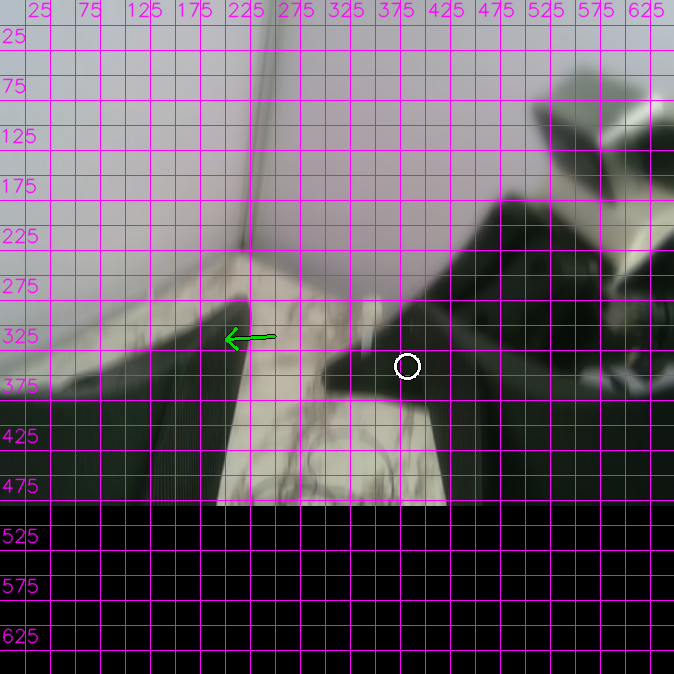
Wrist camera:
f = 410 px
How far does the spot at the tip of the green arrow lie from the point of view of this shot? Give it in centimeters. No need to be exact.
Roughly 12 centimetres.
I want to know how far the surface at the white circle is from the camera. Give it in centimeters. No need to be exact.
Roughly 20 centimetres.
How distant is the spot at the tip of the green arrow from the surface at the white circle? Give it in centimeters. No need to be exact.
Roughly 11 centimetres.
